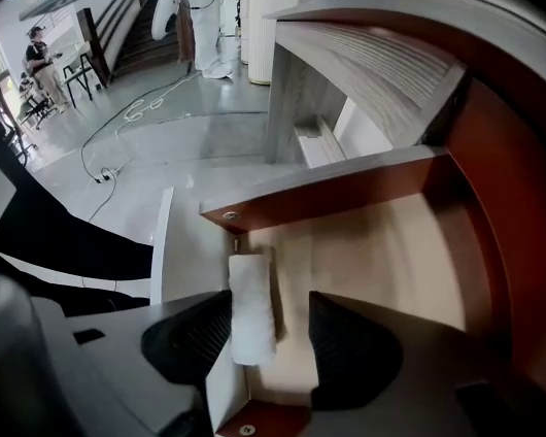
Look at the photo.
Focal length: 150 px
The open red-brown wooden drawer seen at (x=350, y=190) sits 4.0 inches from the camera.
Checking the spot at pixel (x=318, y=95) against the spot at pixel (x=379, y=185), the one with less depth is the spot at pixel (x=379, y=185).
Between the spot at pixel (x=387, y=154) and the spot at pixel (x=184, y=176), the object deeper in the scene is the spot at pixel (x=184, y=176).
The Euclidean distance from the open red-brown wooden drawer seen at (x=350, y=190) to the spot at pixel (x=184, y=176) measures 37.0 inches.
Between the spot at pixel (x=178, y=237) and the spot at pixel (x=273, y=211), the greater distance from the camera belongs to the spot at pixel (x=273, y=211).
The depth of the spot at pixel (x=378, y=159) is 3.2 inches.
